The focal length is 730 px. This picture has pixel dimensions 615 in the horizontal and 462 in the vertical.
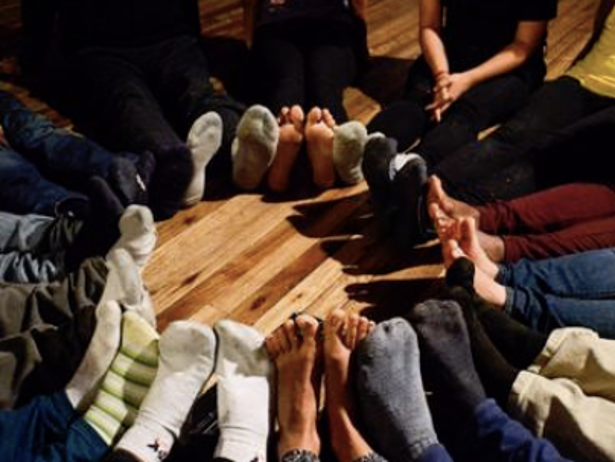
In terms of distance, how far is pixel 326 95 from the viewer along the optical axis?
2326 millimetres

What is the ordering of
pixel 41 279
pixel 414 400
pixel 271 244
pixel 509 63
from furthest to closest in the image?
pixel 509 63
pixel 271 244
pixel 41 279
pixel 414 400

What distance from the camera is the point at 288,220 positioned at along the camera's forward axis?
6.55ft

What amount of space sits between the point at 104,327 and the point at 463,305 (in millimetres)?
668

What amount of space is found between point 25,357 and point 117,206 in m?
0.40

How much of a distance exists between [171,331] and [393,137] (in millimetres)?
1021

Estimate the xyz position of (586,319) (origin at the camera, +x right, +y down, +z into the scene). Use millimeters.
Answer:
(543, 172, 1384)

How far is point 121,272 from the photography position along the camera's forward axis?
1477 mm

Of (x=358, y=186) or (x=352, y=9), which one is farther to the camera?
(x=352, y=9)

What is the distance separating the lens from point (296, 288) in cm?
175

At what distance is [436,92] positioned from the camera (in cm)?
221

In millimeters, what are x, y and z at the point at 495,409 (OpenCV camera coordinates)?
(316, 299, 1206)

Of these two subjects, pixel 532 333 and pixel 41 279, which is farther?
pixel 41 279

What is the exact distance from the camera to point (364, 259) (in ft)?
6.03

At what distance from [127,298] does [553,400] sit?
83 cm

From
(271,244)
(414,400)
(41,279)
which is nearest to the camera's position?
(414,400)

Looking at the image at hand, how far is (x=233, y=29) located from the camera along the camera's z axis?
130 inches

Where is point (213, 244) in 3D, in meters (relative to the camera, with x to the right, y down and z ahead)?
(-0.24, 0.04, 1.90)

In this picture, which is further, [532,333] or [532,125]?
[532,125]

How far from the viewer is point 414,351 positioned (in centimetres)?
133

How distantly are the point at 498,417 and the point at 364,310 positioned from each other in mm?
533

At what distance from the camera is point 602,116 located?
187 centimetres

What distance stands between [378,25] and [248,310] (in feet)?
6.96
